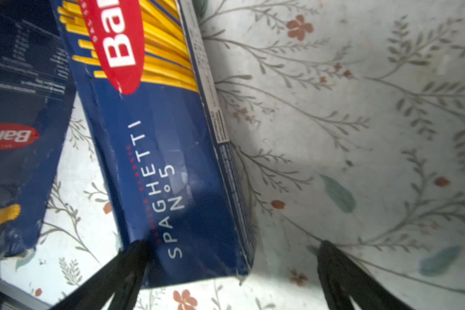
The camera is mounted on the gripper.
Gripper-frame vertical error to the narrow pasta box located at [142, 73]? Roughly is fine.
8 cm up
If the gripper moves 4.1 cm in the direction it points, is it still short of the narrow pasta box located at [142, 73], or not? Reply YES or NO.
NO
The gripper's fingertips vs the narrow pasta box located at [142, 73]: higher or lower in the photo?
lower
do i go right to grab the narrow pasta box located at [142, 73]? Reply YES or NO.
NO
